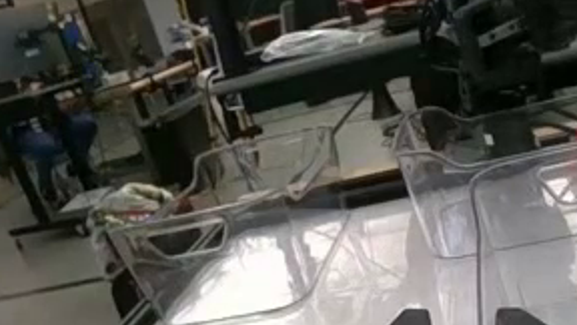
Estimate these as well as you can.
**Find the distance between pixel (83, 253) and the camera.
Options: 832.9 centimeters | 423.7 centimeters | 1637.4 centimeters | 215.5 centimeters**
423.7 centimeters

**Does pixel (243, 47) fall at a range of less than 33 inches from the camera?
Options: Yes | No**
No

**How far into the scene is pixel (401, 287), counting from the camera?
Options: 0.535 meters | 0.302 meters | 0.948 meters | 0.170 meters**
0.535 meters

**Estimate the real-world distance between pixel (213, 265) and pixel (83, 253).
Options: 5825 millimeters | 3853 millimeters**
3853 millimeters

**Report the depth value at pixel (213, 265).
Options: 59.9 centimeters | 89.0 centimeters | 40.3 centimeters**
59.9 centimeters

